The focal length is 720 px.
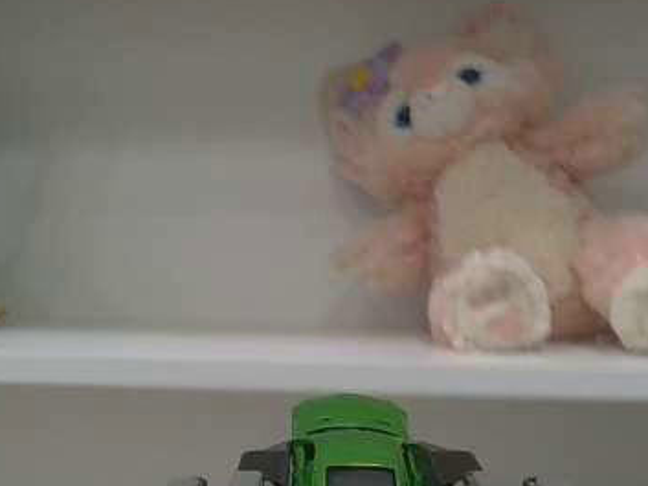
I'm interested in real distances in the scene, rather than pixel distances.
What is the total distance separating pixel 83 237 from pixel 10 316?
0.10 m

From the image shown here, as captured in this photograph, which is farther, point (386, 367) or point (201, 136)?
point (201, 136)

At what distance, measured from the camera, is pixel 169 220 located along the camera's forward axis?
65.3cm

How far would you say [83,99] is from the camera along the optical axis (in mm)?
666

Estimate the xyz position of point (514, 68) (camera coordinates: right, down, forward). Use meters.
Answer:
(0.142, -0.128, 0.545)

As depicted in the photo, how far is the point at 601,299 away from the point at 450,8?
0.31 meters

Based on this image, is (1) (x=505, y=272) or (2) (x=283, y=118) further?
(2) (x=283, y=118)

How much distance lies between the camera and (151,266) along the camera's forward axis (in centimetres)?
65.3

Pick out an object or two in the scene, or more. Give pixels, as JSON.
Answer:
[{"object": "green toy", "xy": [353, 455]}]

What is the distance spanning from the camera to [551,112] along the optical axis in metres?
0.55

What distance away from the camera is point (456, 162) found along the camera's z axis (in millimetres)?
533

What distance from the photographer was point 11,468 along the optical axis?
663mm

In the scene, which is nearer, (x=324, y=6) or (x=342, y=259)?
(x=342, y=259)

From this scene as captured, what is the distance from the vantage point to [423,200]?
0.56 meters

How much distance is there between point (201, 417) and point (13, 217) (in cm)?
25.5

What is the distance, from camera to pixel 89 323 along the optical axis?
644 mm

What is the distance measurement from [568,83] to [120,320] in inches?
17.59

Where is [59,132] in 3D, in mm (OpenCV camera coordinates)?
(-242, -100, 667)
